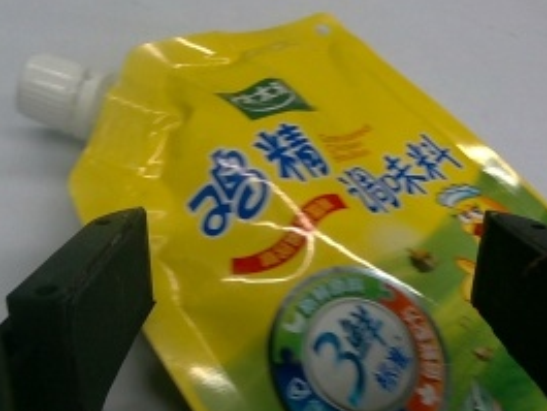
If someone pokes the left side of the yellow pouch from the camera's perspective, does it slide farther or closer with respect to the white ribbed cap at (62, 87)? farther
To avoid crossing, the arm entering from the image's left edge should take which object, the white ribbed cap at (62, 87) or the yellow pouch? the white ribbed cap
